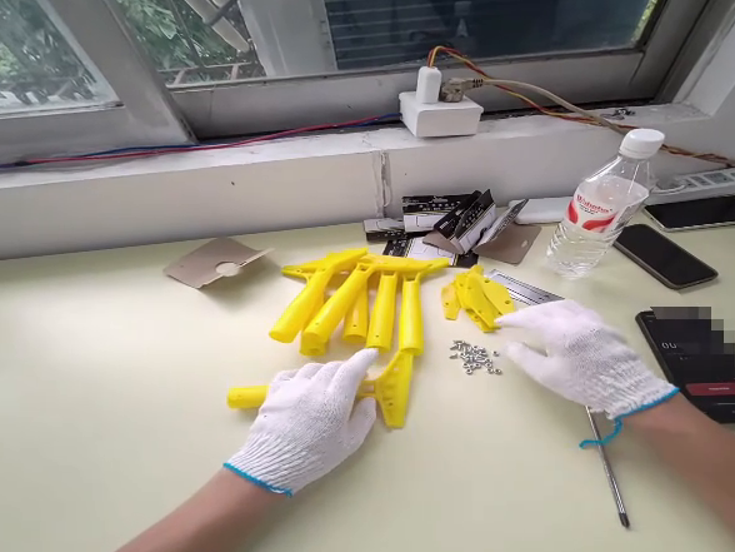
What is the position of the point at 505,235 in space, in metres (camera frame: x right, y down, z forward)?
(0.201, -0.075, 0.577)

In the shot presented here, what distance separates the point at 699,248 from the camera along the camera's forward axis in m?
0.52

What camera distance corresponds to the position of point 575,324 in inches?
13.09

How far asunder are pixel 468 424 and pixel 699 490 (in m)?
0.19

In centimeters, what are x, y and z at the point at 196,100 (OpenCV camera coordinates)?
(-22.2, -30.0, 58.8)

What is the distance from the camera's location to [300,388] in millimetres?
353

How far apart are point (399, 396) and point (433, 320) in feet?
0.43

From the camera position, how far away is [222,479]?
0.31 m

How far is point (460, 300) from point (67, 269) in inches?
22.40

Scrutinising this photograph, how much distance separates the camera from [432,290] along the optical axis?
0.51 metres

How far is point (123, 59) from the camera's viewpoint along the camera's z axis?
514 millimetres

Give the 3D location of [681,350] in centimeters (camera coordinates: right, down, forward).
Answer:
(34.3, 10.8, 39.5)

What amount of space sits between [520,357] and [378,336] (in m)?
0.15

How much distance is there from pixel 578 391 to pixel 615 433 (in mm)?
61

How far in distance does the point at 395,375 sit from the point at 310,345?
104 millimetres

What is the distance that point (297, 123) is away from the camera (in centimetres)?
62.1

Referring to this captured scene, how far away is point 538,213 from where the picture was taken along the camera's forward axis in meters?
0.58

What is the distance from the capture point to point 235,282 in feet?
1.86
